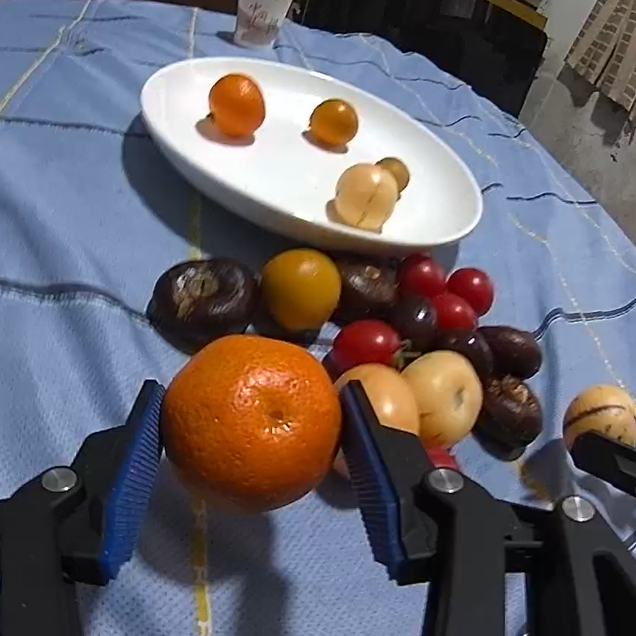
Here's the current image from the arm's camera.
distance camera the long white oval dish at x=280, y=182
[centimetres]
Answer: 29.6
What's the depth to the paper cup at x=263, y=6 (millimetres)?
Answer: 497
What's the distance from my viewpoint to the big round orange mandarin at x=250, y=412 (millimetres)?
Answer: 99
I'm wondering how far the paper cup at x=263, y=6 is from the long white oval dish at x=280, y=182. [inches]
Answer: 13.3
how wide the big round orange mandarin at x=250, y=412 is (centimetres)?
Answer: 4.3
